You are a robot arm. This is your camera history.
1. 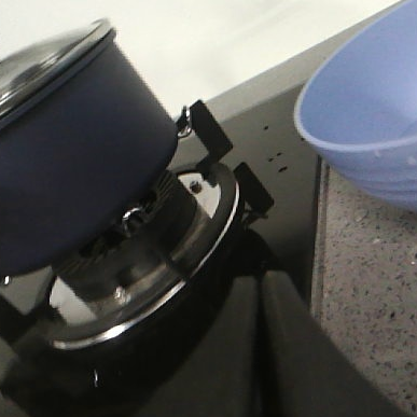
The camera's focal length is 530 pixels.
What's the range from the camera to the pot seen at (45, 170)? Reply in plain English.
The distance between the lens and the pot seen at (45, 170) is 286 mm.
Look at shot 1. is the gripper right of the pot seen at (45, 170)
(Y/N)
Y
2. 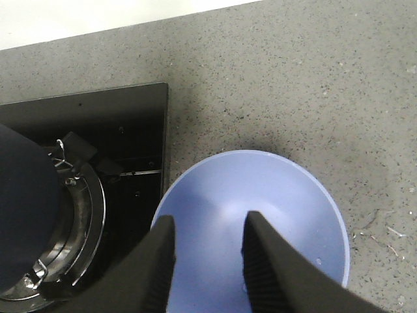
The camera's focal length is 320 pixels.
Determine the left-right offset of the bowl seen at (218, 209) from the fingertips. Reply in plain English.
Measured left/right from the fingertips, the bowl seen at (218, 209) sits 9 mm to the right.
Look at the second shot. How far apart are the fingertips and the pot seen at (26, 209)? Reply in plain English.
The pot seen at (26, 209) sits 201 mm from the gripper's fingertips.
